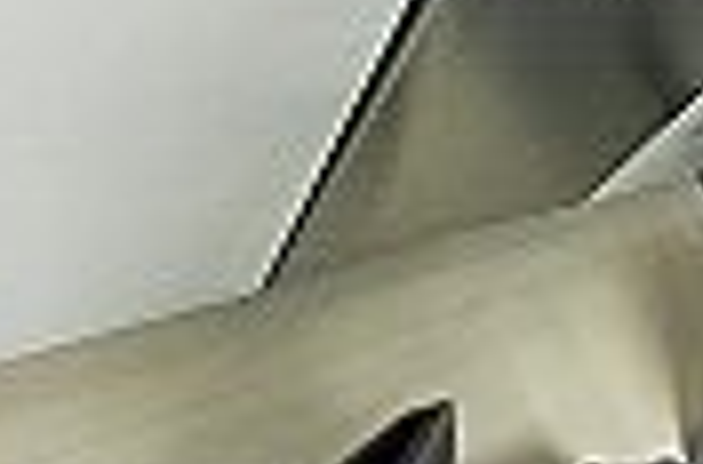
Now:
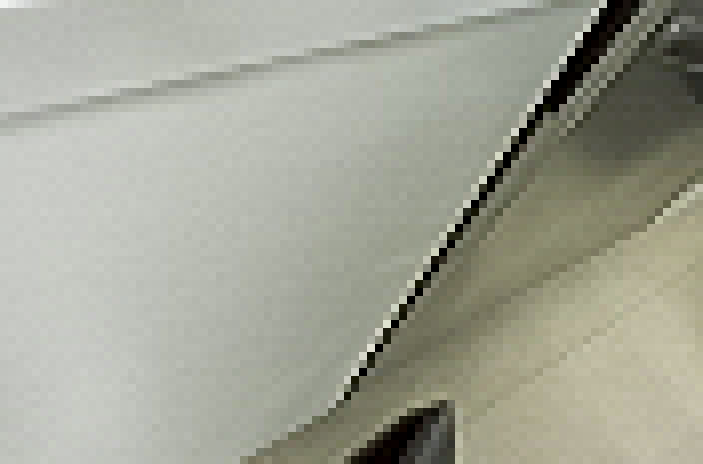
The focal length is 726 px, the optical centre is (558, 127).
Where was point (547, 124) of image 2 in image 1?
out of view
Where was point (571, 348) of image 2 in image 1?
[493, 296]
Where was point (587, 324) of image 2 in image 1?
[513, 279]
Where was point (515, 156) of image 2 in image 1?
[413, 28]
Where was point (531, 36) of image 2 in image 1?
out of view
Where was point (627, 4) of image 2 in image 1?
out of view
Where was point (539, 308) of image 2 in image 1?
[470, 256]
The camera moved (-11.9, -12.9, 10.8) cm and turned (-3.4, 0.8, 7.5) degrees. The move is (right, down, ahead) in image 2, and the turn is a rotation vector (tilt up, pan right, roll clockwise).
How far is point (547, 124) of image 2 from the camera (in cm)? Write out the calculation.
In image 1: out of view, so can't triangulate
Depth ~ 48.9 cm
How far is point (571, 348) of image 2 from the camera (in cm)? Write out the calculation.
In image 1: (493, 296)
Lens distortion: small
Corrected for the turn = (493, 296) rotated by (3.4, -0.8, -7.5) degrees = (503, 259)
Disparity in y = 259 - 348 = -89 px
Pixels from centre = 259 - 127 = 132 px
Depth = (focal length * move down - pixels from centre * move ahead) / disparity = (726 * (-12.9) - 132 * 10.8) / (-89) = (-9365.4 - 1425.6) / (-89) = -10791 / (-89) = 121.2 cm
